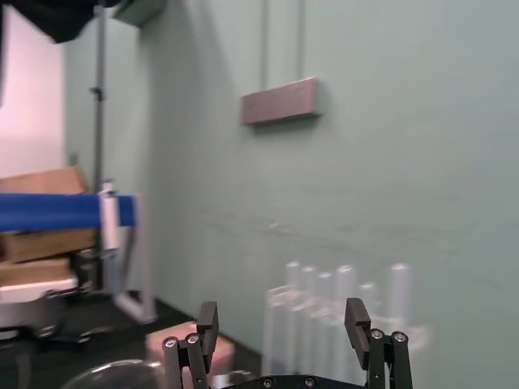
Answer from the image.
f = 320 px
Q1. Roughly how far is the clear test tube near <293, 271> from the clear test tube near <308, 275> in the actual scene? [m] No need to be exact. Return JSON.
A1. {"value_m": 0.02}

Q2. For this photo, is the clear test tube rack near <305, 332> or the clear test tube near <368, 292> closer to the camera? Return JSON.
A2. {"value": "clear test tube"}

